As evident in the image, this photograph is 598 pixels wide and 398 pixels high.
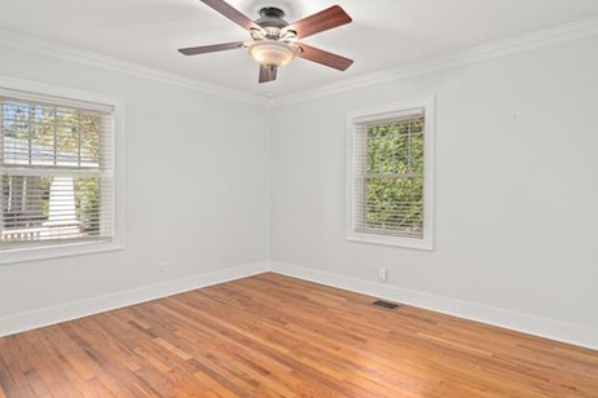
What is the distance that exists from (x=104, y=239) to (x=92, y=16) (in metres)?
2.11

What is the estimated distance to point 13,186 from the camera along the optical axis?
132 inches

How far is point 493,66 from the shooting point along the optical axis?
3.21 m

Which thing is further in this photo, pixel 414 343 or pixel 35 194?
pixel 35 194

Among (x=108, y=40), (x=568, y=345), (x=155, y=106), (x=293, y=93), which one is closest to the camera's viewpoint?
(x=568, y=345)

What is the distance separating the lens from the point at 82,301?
12.1 feet

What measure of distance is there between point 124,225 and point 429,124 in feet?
11.1

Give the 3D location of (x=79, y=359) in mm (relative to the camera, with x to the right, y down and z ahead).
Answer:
(-1590, 1179, 2759)

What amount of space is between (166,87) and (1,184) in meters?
1.83

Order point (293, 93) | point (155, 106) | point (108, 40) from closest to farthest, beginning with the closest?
point (108, 40), point (155, 106), point (293, 93)

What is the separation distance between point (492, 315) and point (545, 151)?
1540 mm

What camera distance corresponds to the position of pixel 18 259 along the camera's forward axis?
3343 mm

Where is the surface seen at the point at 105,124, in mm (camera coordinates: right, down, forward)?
(-1986, -770, 3899)

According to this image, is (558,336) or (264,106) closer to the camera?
(558,336)

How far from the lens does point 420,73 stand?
3.72 m

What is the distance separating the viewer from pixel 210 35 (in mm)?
3156

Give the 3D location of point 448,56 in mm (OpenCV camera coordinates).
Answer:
(1481, -1408, 3467)

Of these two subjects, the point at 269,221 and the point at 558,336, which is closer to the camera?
the point at 558,336

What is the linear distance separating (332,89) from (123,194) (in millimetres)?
2697

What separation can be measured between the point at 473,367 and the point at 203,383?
184cm

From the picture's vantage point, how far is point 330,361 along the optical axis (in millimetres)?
2624

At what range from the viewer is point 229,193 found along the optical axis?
4.93 meters

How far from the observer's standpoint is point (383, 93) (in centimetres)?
407
